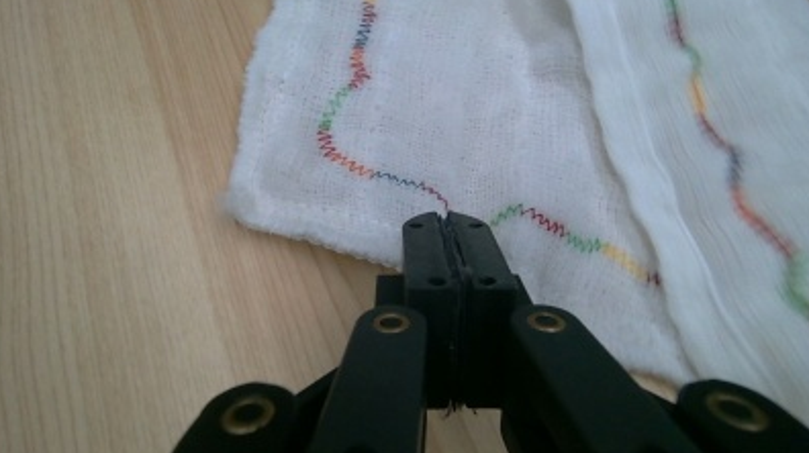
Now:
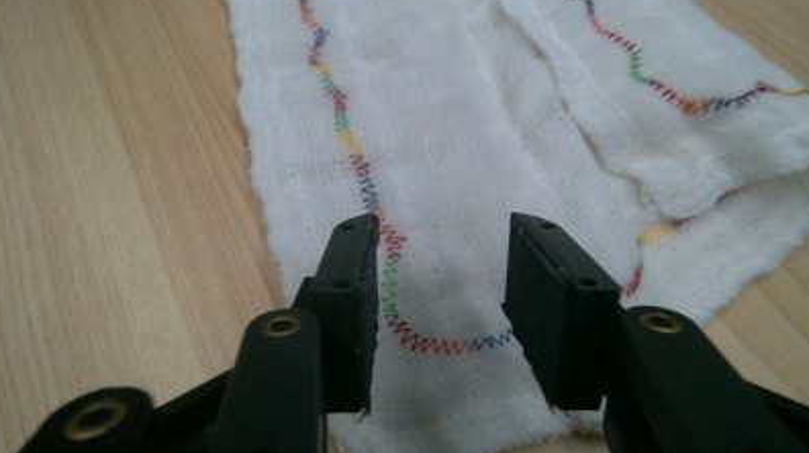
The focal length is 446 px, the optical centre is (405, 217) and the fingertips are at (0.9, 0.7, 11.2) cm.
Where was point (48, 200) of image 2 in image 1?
[87, 204]
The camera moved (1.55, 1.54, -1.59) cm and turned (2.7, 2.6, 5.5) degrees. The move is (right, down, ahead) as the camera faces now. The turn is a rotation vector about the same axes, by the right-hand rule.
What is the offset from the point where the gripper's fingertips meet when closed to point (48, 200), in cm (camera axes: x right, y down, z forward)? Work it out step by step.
Match in image 1: (87, 204)
Lens distortion: small
Corrected for the turn = (87, 204) rotated by (-2.7, -2.6, -5.5) degrees = (56, 258)
Shift in y = 258 − 200 = 58 px
Pixels from centre = 258 − 217 = 41 px
Depth = (focal length × move down − pixels from centre × move ahead) / shift = (446 × 1.54 − 41 × (-1.59)) / 58 = (686.84 − (-65.19)) / 58 = 752.03 / 58 = 13.0 cm
Right of the camera ≈ -10.6 cm
Down from the camera ≈ -0.5 cm
Offset = (right, down, depth) − fingertips = (-10.6, -0.5, 13.0) − (0.9, 0.7, 11.2) = (-11.5, -1.2, 1.8) cm
Between the fingers? no
